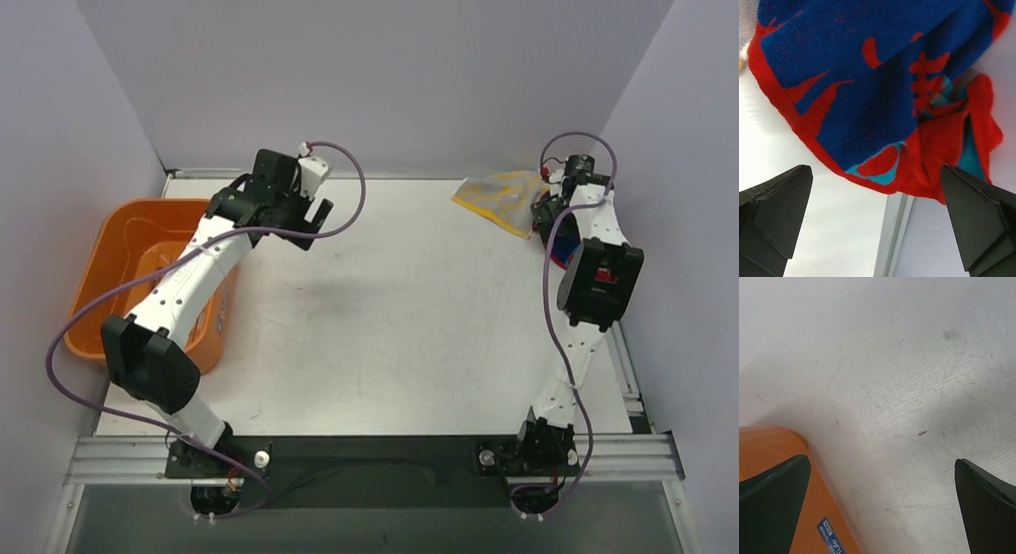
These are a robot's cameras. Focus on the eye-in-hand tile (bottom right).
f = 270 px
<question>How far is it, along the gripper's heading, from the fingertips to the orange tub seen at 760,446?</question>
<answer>About 9.4 centimeters along the axis.</answer>
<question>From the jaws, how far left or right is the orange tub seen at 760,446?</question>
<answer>Should be 14.0 centimeters to the left.</answer>
